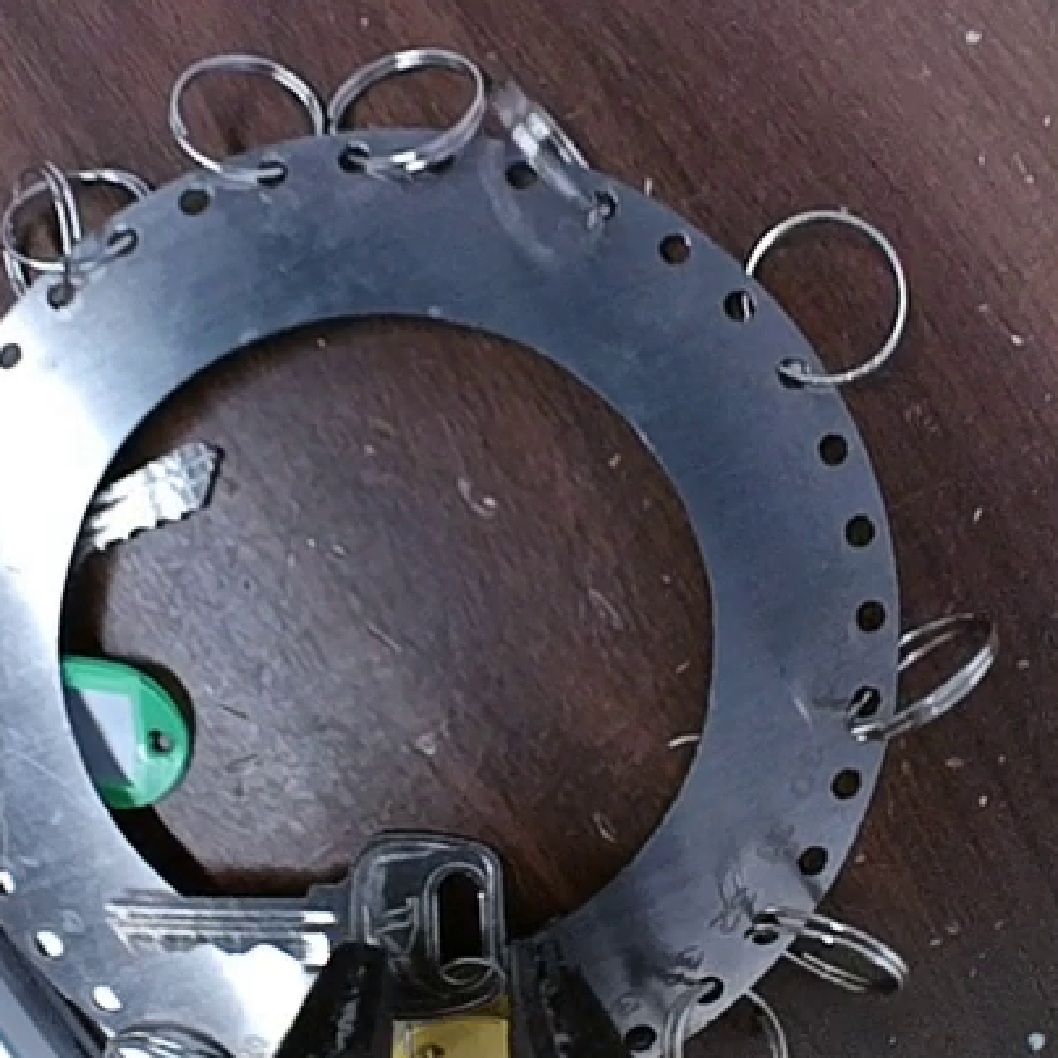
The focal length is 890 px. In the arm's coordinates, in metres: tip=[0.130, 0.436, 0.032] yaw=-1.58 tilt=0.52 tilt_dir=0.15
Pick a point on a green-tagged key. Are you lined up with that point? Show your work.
Green-tagged key: pixel (127, 721)
Spot straight below the gripper: (454, 942)
Gap right in the image ≈ -0.044 m
Gap up in the image ≈ 0.028 m
Image right, in the arm's axes = (cos(yaw), sin(yaw)) = (cos(-1.58), sin(-1.58)) = (-0.009, -1.000)
Image up, in the arm's axes = (-sin(yaw), cos(yaw)) = (1.000, -0.009)
Move = gap right · image right + gap up · image up = -0.044 · (-0.009, -1.000) + 0.028 · (1.000, -0.009) = (0.028, 0.044) m
New position = tip + move = (0.130, 0.436) + (0.028, 0.044) = (0.158, 0.480) m
Length of the move = √(0.028² + 0.044²) = 0.052 m
Lined up (within 0.02 m)? 0.052 ≥ 0.02, so no
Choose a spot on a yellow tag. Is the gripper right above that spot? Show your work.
Yellow tag: pixel (459, 1048)
Spot straight below the gripper: (454, 942)
Gap right in the image ≈ 0.001 m
Gap up in the image ≈ -0.015 m
Image right, in the arm's axes = (cos(yaw), sin(yaw)) = (cos(-1.58), sin(-1.58)) = (-0.009, -1.000)
Image up, in the arm's axes = (-sin(yaw), cos(yaw)) = (1.000, -0.009)
Move = gap right · image right + gap up · image up = 0.001 · (-0.009, -1.000) + (-0.015) · (1.000, -0.009) = (-0.015, -0.001) m
New position = tip + move = (0.130, 0.436) + (-0.015, -0.001) = (0.115, 0.435) m
Length of the move = √((-0.015)² + (-0.001)²) = 0.015 m
Lined up (within 0.02 m)? 0.015 < 0.02, so yes
